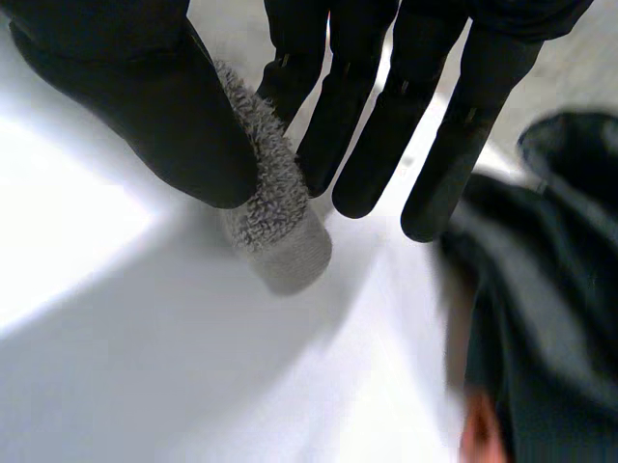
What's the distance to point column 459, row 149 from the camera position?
121 millimetres
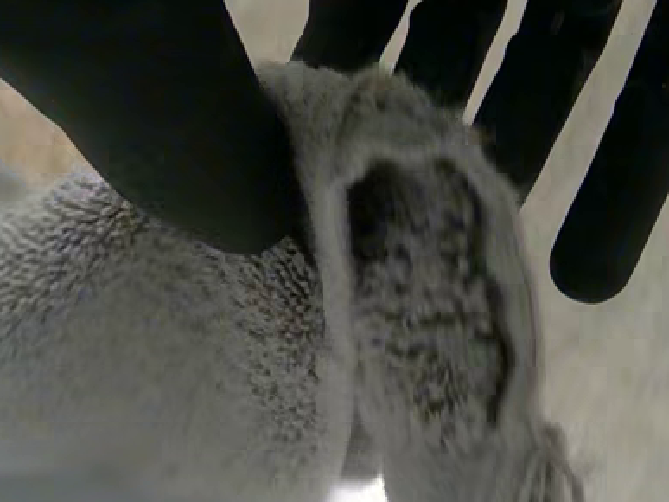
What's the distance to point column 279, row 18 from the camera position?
841 millimetres
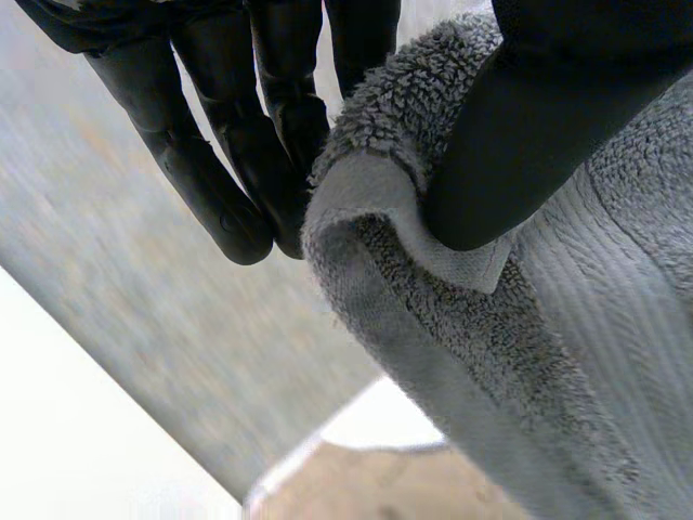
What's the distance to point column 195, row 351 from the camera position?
693 millimetres
